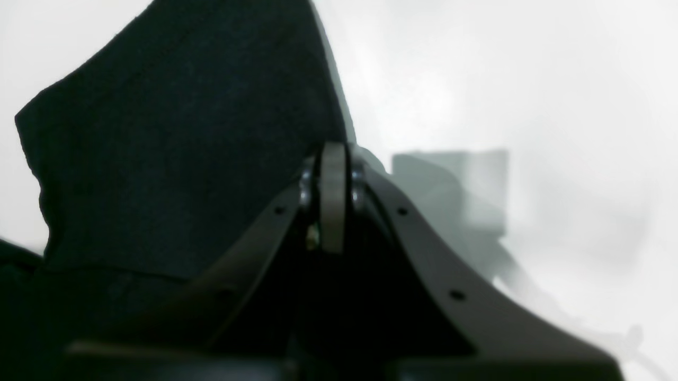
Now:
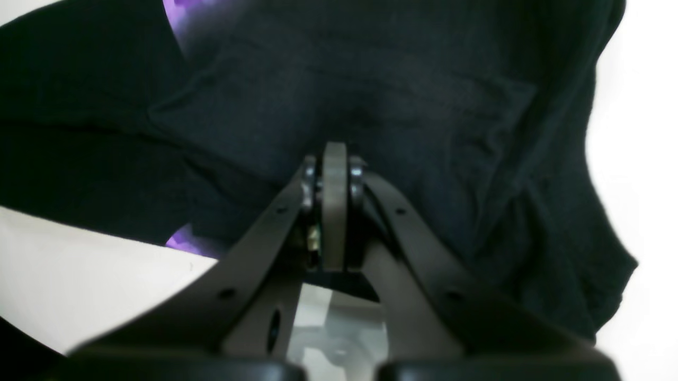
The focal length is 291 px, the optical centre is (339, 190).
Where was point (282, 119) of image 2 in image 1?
out of view
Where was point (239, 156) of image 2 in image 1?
out of view
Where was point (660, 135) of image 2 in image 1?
out of view
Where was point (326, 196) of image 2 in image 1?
moved
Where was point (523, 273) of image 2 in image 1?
out of view
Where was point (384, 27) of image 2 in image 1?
out of view
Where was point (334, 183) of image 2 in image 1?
moved
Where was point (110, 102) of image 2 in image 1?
out of view
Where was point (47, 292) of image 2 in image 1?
out of view
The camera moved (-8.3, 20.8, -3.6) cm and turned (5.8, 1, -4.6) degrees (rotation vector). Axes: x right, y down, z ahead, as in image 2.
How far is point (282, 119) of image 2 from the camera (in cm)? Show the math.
Match in image 1: out of view, so can't triangulate
Depth: about 16.8 cm
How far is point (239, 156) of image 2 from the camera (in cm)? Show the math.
Match in image 1: out of view, so can't triangulate
Depth: about 17.2 cm
